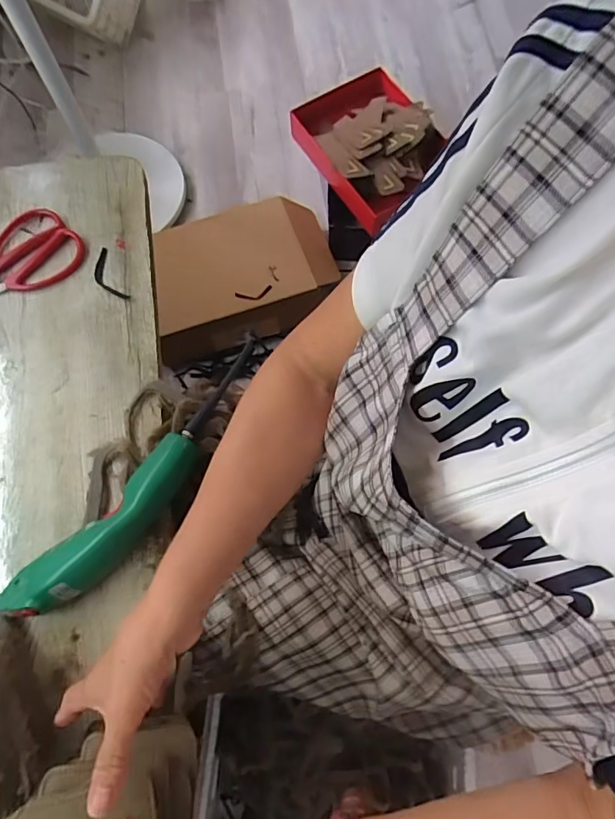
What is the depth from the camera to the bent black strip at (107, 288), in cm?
58.1
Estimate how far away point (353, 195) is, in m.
1.020
